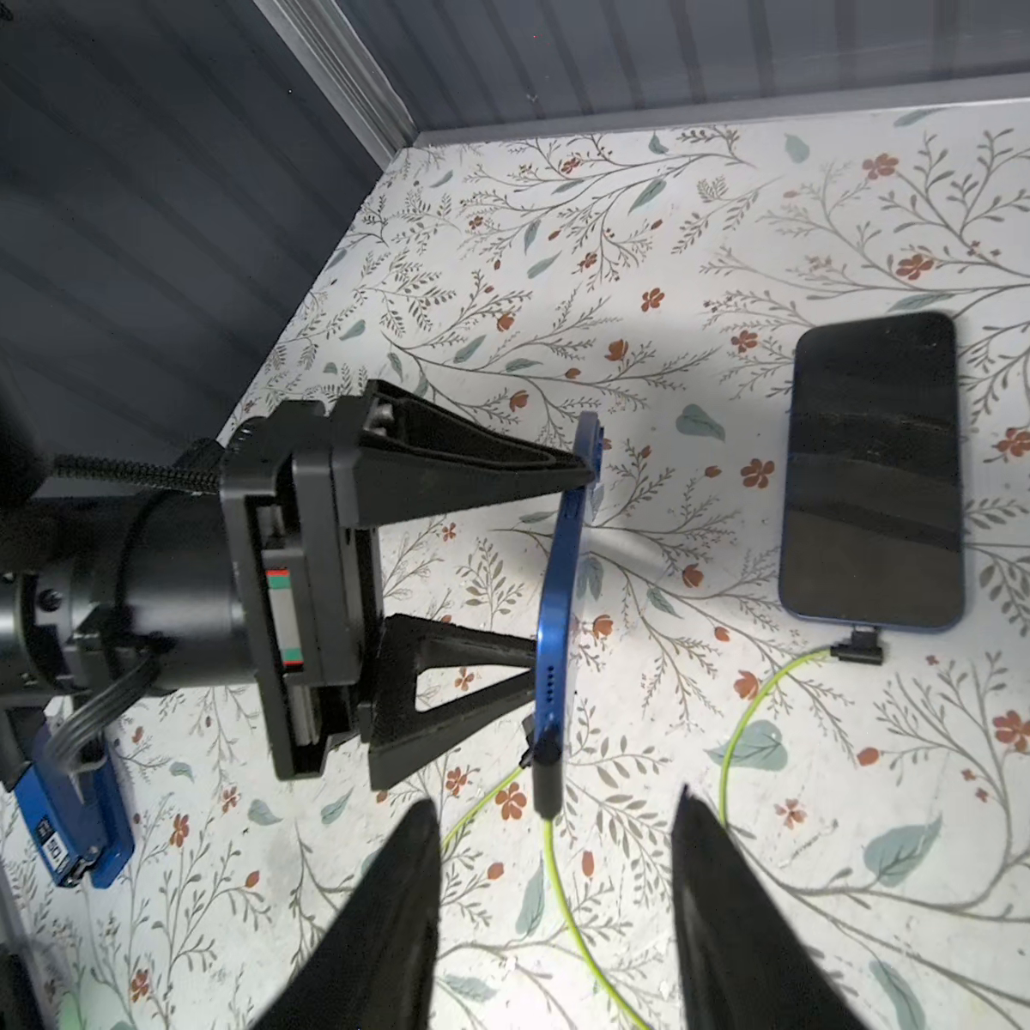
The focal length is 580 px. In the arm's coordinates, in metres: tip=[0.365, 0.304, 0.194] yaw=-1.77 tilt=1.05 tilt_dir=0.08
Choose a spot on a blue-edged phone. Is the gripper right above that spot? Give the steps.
Blue-edged phone: pixel (557, 613)
Going straight down, the gripper lands at: (756, 856)
Offset right in the image ≈ -0.019 m
Offset up in the image ≈ 0.050 m
Image right, in the arm's axes = (cos(yaw), sin(yaw)) = (cos(-1.77), sin(-1.77)) = (-0.198, -0.980)
Image up, in the arm's axes = (-sin(yaw), cos(yaw)) = (0.980, -0.198)
Move = offset right × image right + offset up × image up = -0.019 × (-0.198, -0.980) + 0.050 × (0.980, -0.198) = (0.053, 0.009) m
New position = tip + move = (0.365, 0.304) + (0.053, 0.009) = (0.418, 0.313) m
Distance to move = √(0.053² + 0.009²) = 0.054 m
Lined up (within 0.02 m)? 0.054 ≥ 0.02, so no
